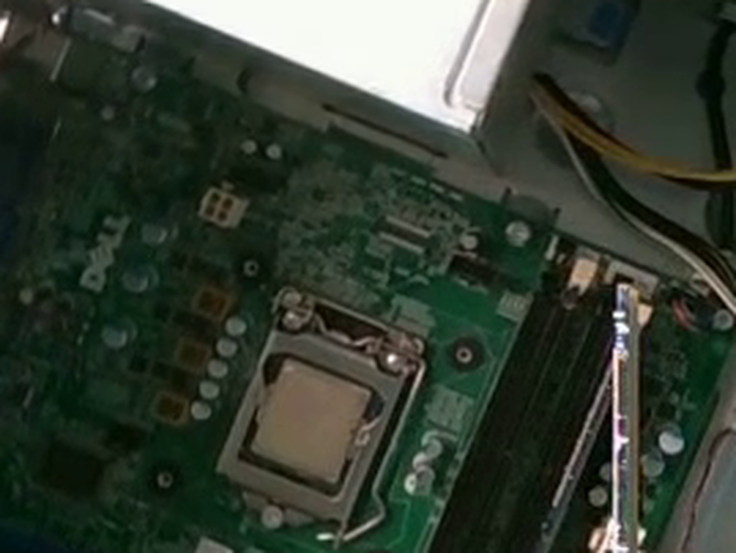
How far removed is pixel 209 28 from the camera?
22.1 cm

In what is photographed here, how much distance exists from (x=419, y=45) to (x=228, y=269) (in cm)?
16.8

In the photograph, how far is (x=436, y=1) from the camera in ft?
0.695

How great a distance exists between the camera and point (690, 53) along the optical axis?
0.351 m

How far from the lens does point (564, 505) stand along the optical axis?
32.6 centimetres

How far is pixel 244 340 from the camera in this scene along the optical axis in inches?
14.37

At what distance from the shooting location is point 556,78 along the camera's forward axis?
358 millimetres

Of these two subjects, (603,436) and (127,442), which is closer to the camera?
(603,436)

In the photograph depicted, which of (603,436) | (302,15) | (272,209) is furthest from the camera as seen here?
(272,209)

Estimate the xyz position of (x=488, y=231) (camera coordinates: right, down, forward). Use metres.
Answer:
(0.040, -0.015, 0.354)

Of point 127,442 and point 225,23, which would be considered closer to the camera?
point 225,23

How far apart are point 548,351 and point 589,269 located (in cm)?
3.0

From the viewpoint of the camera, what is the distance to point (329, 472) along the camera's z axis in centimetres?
35.7

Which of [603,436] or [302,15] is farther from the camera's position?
[603,436]

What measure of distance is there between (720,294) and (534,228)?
0.064 m

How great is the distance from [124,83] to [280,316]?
0.091 m

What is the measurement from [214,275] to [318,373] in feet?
0.154

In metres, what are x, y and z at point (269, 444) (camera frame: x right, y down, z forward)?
(-0.030, 0.054, 0.360)

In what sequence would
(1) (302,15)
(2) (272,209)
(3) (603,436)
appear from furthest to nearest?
(2) (272,209)
(3) (603,436)
(1) (302,15)

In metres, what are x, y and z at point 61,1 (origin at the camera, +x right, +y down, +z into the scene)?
(-0.088, -0.081, 0.338)

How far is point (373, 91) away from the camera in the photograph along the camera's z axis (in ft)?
0.704

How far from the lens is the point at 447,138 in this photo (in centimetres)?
24.9

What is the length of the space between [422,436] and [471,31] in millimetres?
177
